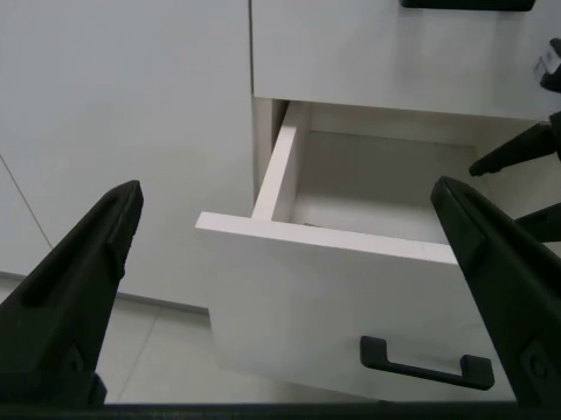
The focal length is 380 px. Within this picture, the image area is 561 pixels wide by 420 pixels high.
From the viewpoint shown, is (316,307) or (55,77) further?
(55,77)

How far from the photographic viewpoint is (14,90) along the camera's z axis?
1.523ft

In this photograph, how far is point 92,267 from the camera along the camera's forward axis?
0.088 metres

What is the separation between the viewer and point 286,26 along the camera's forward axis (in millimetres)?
370

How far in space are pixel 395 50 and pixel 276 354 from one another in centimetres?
31.6

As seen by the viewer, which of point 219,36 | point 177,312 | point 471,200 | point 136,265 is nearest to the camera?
point 471,200

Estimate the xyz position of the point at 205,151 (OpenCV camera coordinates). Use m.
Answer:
(-0.095, -0.073, 0.475)

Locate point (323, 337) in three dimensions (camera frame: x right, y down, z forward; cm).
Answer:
(3.7, 11.4, 34.0)

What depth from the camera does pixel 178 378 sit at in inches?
26.87

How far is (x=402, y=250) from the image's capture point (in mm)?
264

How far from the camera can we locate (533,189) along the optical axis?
1.555ft

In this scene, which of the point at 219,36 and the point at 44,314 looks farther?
the point at 219,36

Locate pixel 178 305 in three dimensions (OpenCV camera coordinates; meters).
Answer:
(-0.211, 0.196, 0.771)

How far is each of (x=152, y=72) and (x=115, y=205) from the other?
0.358m

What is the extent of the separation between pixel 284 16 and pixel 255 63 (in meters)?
0.054

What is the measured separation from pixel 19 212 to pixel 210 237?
50.7 cm

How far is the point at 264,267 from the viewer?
11.51 inches

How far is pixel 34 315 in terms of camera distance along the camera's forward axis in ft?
0.239

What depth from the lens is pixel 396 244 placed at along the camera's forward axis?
267mm

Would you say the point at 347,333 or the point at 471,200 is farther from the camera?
the point at 347,333

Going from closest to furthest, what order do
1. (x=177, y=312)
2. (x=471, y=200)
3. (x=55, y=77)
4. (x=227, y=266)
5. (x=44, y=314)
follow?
(x=44, y=314) → (x=471, y=200) → (x=227, y=266) → (x=55, y=77) → (x=177, y=312)

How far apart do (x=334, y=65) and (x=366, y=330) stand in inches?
10.07

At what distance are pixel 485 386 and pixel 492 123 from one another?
43.6 cm
